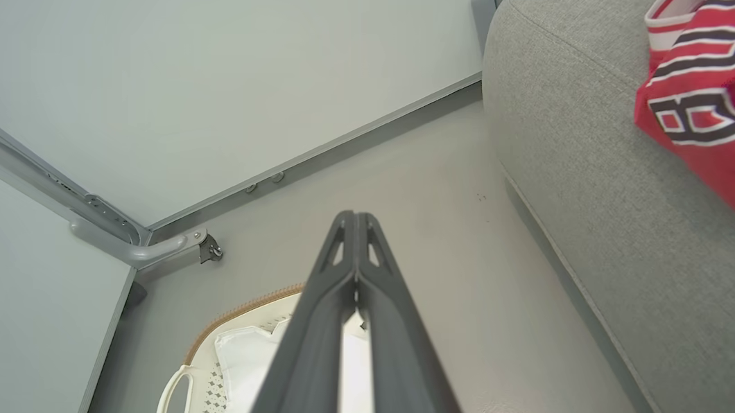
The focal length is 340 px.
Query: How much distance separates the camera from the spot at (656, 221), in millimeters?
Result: 214 millimeters
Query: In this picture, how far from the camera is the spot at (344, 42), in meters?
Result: 0.621 meters
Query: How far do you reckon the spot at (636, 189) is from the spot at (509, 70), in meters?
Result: 0.182 meters
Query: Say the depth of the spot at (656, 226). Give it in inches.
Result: 8.4 inches
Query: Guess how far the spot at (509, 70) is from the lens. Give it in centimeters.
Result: 35.0 centimeters
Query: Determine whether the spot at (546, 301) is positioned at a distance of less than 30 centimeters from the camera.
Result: no
